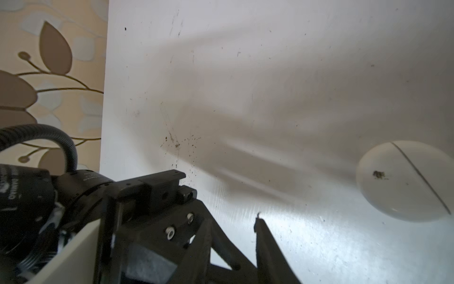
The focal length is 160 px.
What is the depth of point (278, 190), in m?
0.167
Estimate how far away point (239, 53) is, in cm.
19.3
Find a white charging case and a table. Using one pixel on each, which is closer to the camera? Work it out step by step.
White charging case: at (405, 180), depth ~ 10.0 cm
Table: at (245, 73), depth ~ 18.8 cm
Depths: 10.0 < 18.8
Closer: white charging case
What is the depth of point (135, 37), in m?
0.338
